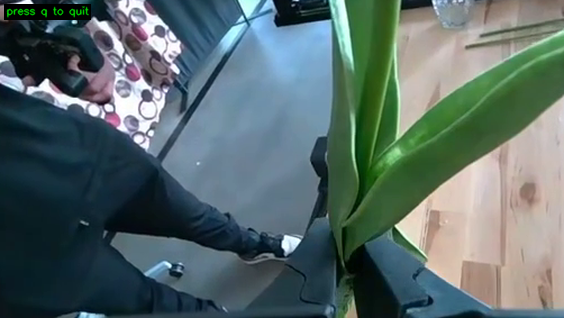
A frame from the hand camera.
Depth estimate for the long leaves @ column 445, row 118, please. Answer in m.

It's 0.085 m away.

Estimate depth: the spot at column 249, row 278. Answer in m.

Estimated at 1.442 m.

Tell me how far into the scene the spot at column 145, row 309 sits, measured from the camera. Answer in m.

The depth is 0.849 m.

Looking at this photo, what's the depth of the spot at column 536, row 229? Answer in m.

That's 0.383 m.

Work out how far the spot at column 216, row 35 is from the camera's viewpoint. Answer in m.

I'd estimate 2.807 m.

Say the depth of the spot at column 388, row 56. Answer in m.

Roughly 0.091 m.

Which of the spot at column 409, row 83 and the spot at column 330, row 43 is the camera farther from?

That would be the spot at column 330, row 43.

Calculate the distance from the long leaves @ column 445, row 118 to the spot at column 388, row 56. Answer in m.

About 0.021 m.

